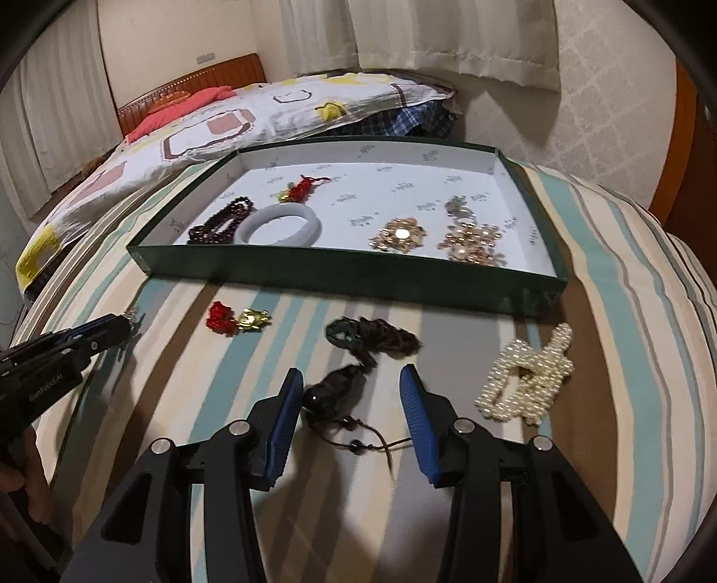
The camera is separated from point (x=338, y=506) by 3.6 inches.
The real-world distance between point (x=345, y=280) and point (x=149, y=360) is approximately 5.6 inches.
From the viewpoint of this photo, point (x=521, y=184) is 7.2 inches away.
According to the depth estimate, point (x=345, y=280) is 6.0 inches from the camera.
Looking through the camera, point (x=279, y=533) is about 3.3 inches away.
